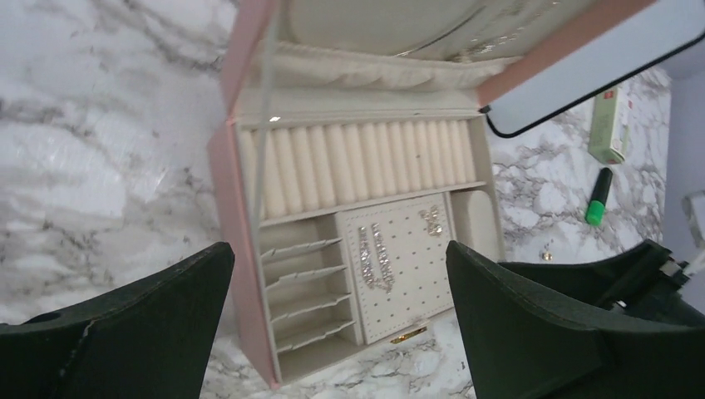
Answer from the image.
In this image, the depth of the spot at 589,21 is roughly 23.1 centimeters.
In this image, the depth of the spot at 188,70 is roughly 27.8 centimeters.
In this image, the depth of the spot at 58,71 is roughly 23.7 centimeters.
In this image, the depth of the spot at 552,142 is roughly 52.7 centimeters.
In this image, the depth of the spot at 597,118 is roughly 58.3 centimeters.
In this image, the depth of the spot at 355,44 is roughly 21.3 centimeters.
